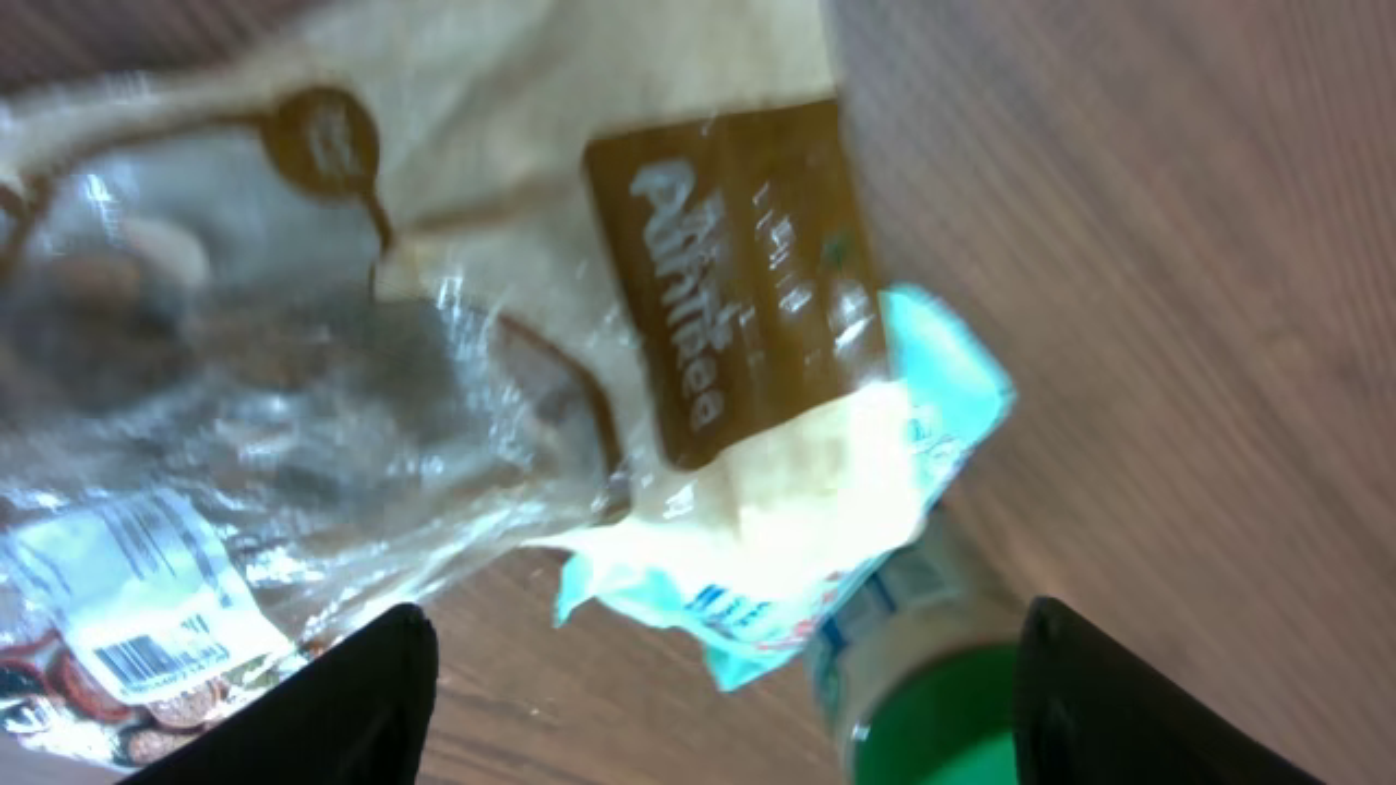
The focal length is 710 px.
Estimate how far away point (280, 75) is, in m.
0.14
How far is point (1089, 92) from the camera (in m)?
0.18
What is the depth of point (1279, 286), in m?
0.22
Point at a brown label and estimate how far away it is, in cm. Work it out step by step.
Position in the image: (725, 192)
Edge pixels: (708, 120), (783, 420)
Size in the image = √((783 - 708)² + (420 - 120)²) = 309 px
Actual size ≈ 6.9 cm
Distance = focal length · actual size / size in the image = 710 · 6.9 / 309 = 15.9 cm
